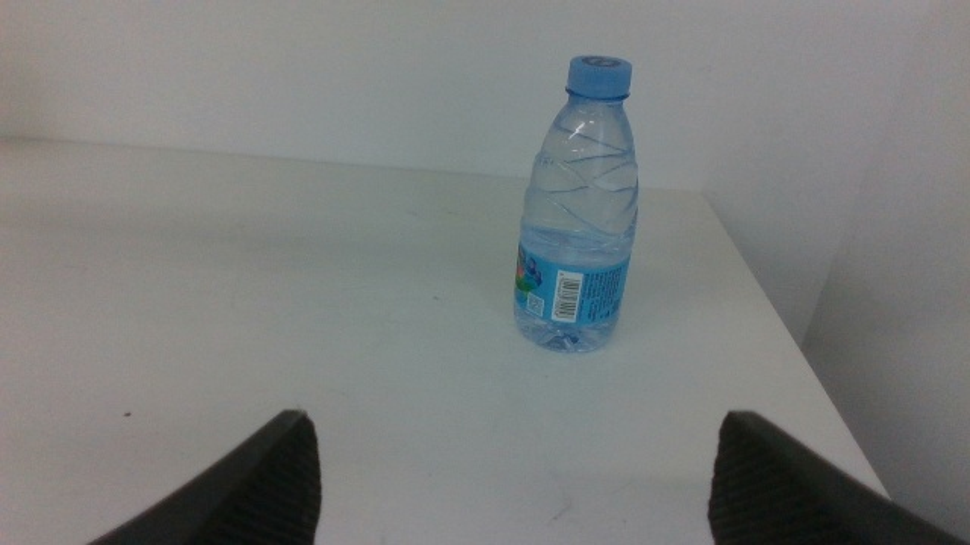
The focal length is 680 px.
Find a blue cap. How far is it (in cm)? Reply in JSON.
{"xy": [600, 73], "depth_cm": 34.8}
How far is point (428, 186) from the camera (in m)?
0.608
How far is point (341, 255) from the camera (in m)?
0.489
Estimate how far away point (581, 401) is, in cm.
37.9
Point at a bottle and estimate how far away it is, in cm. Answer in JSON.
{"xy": [581, 194], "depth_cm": 36.7}
